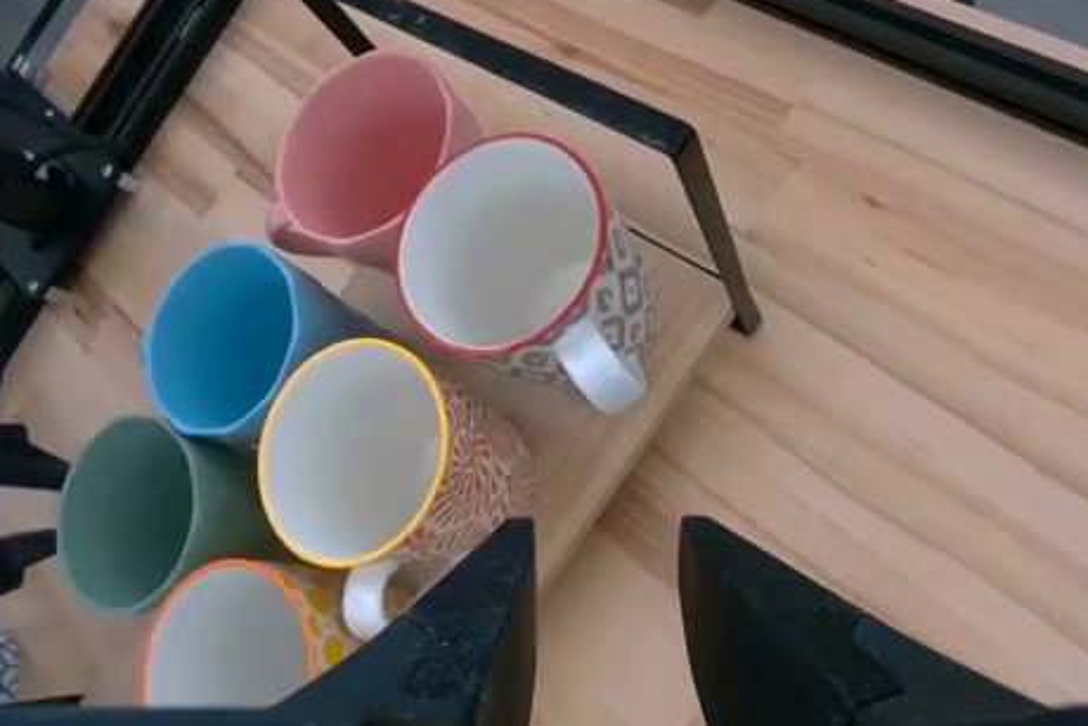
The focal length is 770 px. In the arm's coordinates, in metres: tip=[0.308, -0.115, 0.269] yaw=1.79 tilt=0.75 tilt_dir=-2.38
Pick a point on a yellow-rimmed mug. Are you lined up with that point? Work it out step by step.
Yellow-rimmed mug: pixel (398, 476)
Going straight down, the gripper lands at: (826, 597)
Error right in the image ≈ -0.136 m
Error up in the image ≈ 0.043 m
Image right, in the arm's axes = (cos(yaw), sin(yaw)) = (cos(1.79), sin(1.79)) = (-0.217, 0.976)
Image up, in the arm's axes = (-sin(yaw), cos(yaw)) = (-0.976, -0.217)
Move = error right · image right + error up · image up = -0.136 · (-0.217, 0.976) + 0.043 · (-0.976, -0.217) = (-0.012, -0.142) m
New position = tip + move = (0.308, -0.115) + (-0.012, -0.142) = (0.296, -0.257) m
Length of the move = √((-0.012)² + (-0.142)²) = 0.143 m
Lined up (within 0.02 m)? 0.143 ≥ 0.02, so no
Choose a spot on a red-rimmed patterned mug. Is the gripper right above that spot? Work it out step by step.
Red-rimmed patterned mug: pixel (519, 263)
Going straight down, the gripper lands at: (826, 597)
Error right in the image ≈ -0.084 m
Error up in the image ≈ 0.119 m
Image right, in the arm's axes = (cos(yaw), sin(yaw)) = (cos(1.79), sin(1.79)) = (-0.217, 0.976)
Image up, in the arm's axes = (-sin(yaw), cos(yaw)) = (-0.976, -0.217)
Move = error right · image right + error up · image up = -0.084 · (-0.217, 0.976) + 0.119 · (-0.976, -0.217) = (-0.098, -0.108) m
New position = tip + move = (0.308, -0.115) + (-0.098, -0.108) = (0.210, -0.223) m
Length of the move = √((-0.098)² + (-0.108)²) = 0.146 m
Lined up (within 0.02 m)? 0.146 ≥ 0.02, so no
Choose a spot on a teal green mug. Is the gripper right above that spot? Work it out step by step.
Teal green mug: pixel (162, 514)
Going straight down, the gripper lands at: (826, 597)
Error right in the image ≈ -0.301 m
Error up in the image ≈ 0.041 m
Image right, in the arm's axes = (cos(yaw), sin(yaw)) = (cos(1.79), sin(1.79)) = (-0.217, 0.976)
Image up, in the arm's axes = (-sin(yaw), cos(yaw)) = (-0.976, -0.217)
Move = error right · image right + error up · image up = -0.301 · (-0.217, 0.976) + 0.041 · (-0.976, -0.217) = (0.025, -0.303) m
New position = tip + move = (0.308, -0.115) + (0.025, -0.303) = (0.333, -0.418) m
Length of the move = √(0.025² + (-0.303)²) = 0.304 m
Lined up (within 0.02 m)? 0.304 ≥ 0.02, so no
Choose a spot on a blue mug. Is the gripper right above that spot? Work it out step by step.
Blue mug: pixel (247, 318)
Going straight down, the gripper lands at: (826, 597)
Error right in the image ≈ -0.248 m
Error up in the image ≈ 0.134 m
Image right, in the arm's axes = (cos(yaw), sin(yaw)) = (cos(1.79), sin(1.79)) = (-0.217, 0.976)
Image up, in the arm's axes = (-sin(yaw), cos(yaw)) = (-0.976, -0.217)
Move = error right · image right + error up · image up = -0.248 · (-0.217, 0.976) + 0.134 · (-0.976, -0.217) = (-0.077, -0.271) m
New position = tip + move = (0.308, -0.115) + (-0.077, -0.271) = (0.231, -0.386) m
Length of the move = √((-0.077)² + (-0.271)²) = 0.282 m
Lined up (within 0.02 m)? 0.282 ≥ 0.02, so no
